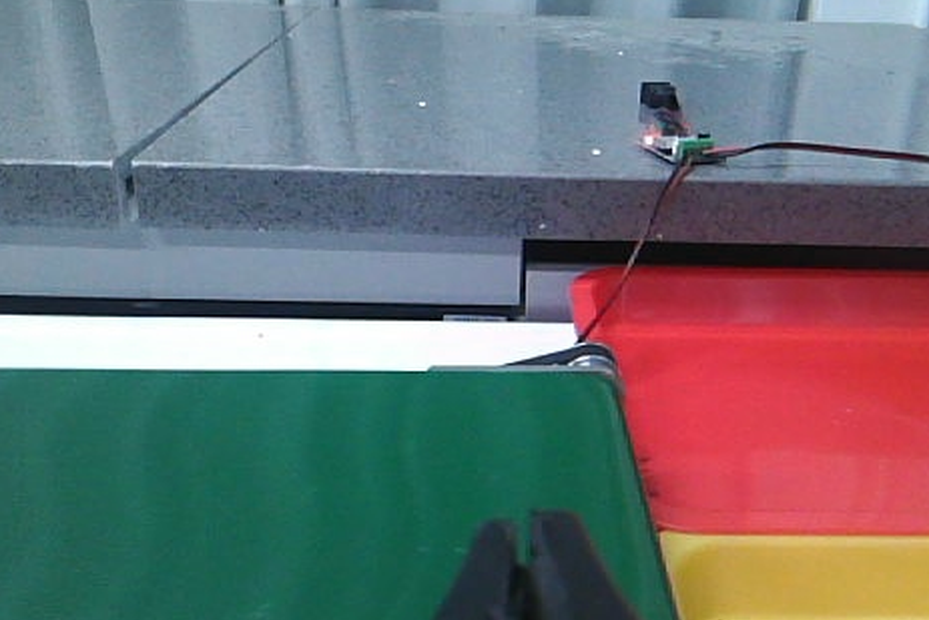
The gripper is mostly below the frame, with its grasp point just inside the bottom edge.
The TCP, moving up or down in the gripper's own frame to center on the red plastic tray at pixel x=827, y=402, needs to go 15.2 cm down.
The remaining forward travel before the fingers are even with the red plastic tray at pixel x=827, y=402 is 37.9 cm.
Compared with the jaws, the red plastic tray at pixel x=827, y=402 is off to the right.
